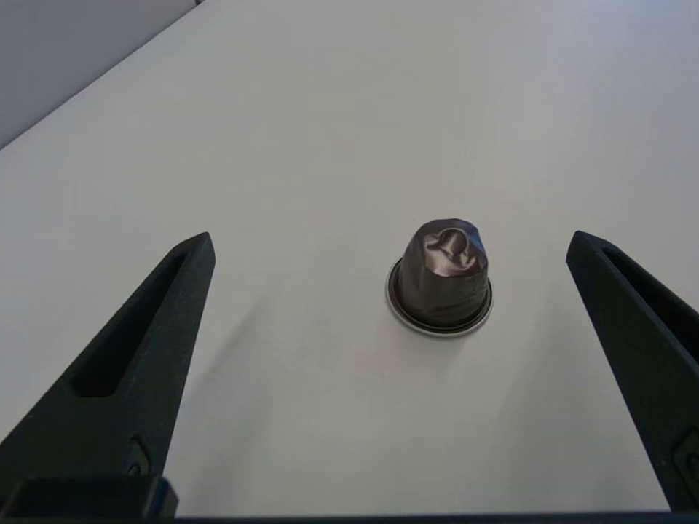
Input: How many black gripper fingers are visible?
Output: There are two black gripper fingers.
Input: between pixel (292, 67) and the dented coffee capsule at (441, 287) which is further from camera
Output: pixel (292, 67)
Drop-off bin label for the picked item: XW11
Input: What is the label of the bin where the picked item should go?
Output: The bin label is XW11.
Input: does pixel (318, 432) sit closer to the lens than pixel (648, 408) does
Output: Nope
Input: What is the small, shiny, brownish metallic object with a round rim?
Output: It is a used coffee capsule.
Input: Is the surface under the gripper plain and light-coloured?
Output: Yes, it is.
